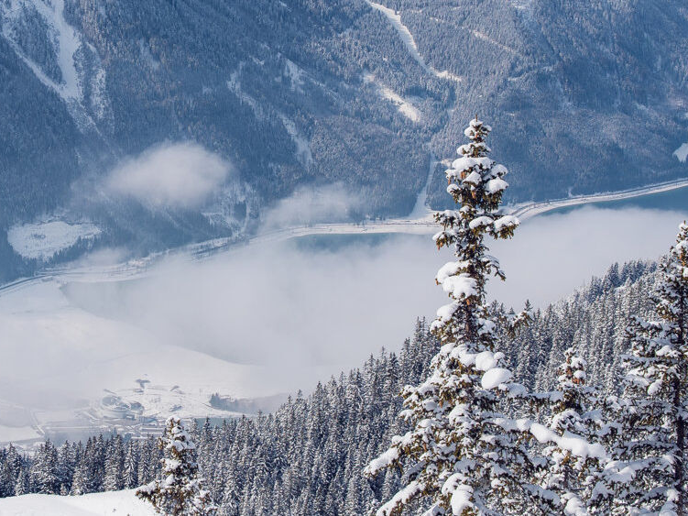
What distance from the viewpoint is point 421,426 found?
3361 centimetres

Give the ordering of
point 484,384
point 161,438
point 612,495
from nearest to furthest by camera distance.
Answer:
point 484,384 → point 612,495 → point 161,438

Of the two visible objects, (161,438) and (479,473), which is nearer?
(479,473)

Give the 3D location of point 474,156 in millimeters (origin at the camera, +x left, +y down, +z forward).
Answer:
(-3514, -2810, 32544)

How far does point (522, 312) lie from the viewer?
105ft

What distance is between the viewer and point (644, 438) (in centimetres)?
3823

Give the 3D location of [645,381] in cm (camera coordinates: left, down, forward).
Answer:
(-930, 389, 3800)

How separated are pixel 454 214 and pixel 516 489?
8059 mm

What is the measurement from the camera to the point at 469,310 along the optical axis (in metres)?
32.9

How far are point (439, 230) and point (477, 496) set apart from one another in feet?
24.8

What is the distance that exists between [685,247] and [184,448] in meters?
26.1

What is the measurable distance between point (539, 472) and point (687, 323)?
6621 millimetres

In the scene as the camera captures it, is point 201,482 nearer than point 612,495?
No

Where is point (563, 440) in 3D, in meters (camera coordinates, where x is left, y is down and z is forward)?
(-6.10, 5.16, 33.77)

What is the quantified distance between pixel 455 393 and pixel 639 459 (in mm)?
8439

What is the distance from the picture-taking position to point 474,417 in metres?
33.0

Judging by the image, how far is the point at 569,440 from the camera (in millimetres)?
33701

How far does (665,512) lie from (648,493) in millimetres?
1051

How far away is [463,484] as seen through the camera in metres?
32.7

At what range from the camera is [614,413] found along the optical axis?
38.4 m

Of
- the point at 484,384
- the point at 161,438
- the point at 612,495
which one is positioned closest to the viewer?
the point at 484,384

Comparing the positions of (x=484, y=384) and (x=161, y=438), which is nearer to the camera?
(x=484, y=384)

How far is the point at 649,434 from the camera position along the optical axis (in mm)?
38254
